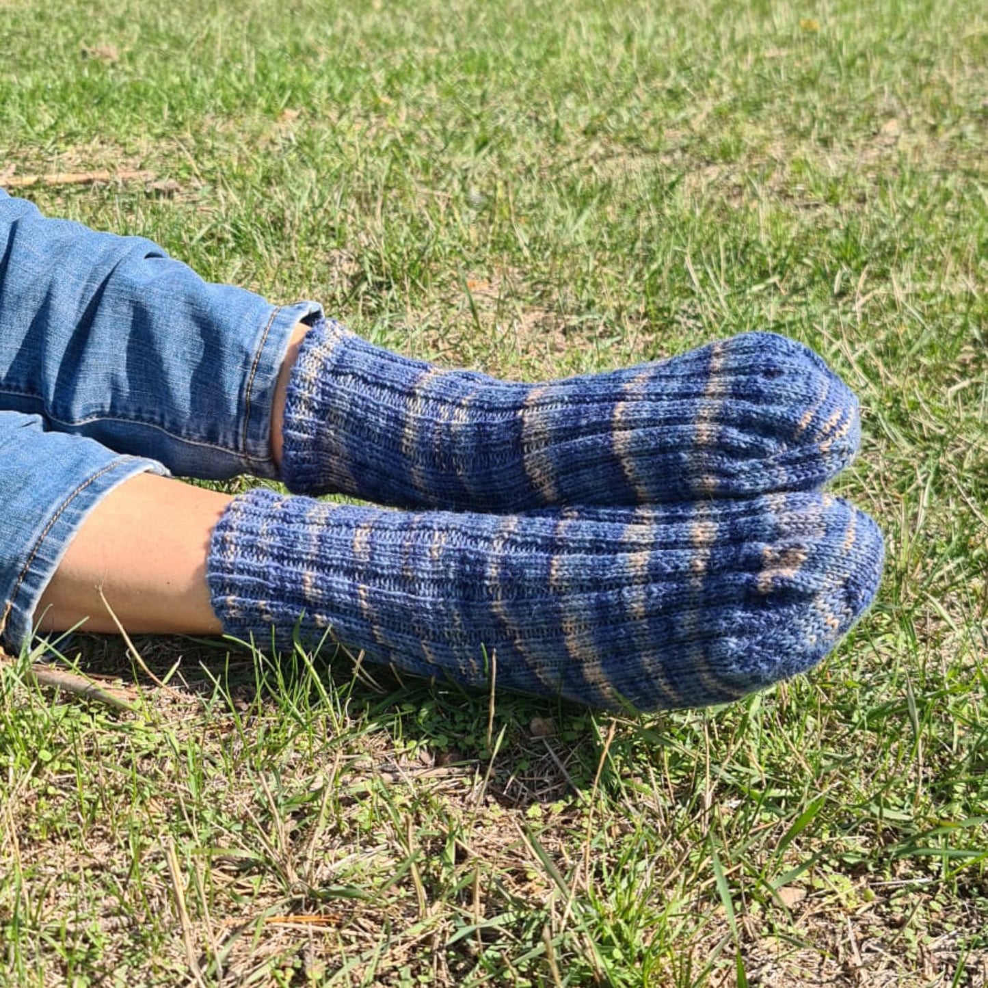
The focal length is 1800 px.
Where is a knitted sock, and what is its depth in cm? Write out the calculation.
Position in the image: (558, 589)
Endpoints: (208, 574), (870, 599)
Apparent span = √((870 - 208)² + (599 - 574)²) = 662 px
Real span ≈ 33.0 cm
Depth = focal length × real span / apparent span = 1800 × 33.0 / 662 = 89.7 cm
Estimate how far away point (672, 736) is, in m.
0.919
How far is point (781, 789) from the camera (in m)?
0.893
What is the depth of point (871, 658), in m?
0.974
